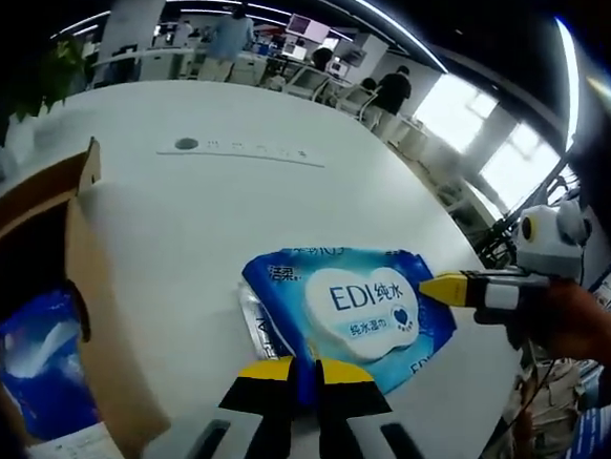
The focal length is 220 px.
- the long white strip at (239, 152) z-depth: 33 cm
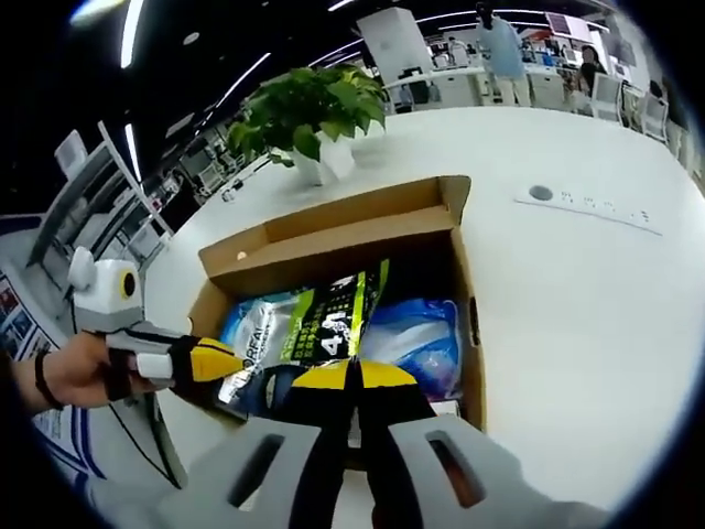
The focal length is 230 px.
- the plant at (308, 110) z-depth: 38 cm
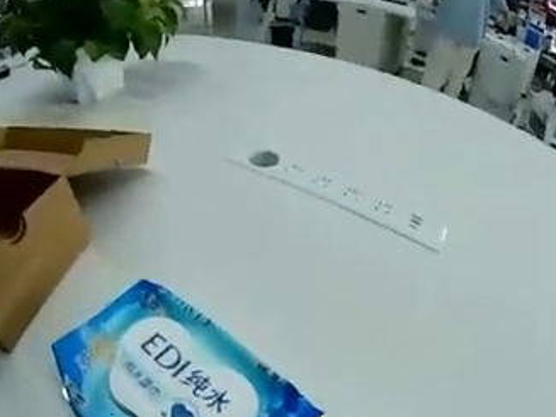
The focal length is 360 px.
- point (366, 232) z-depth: 39 cm
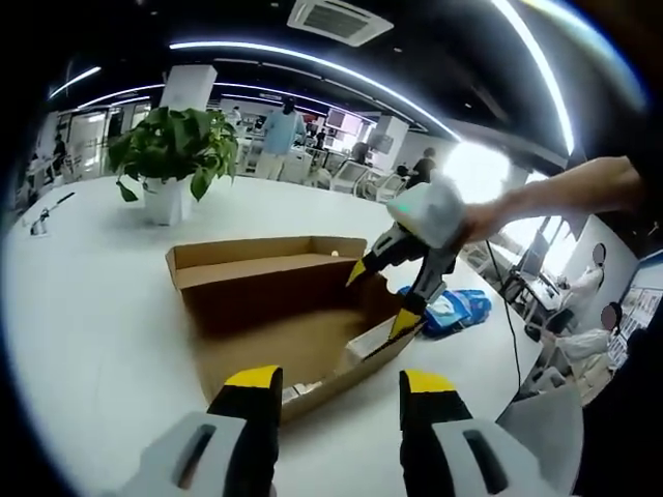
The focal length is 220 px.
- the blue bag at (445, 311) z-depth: 43 cm
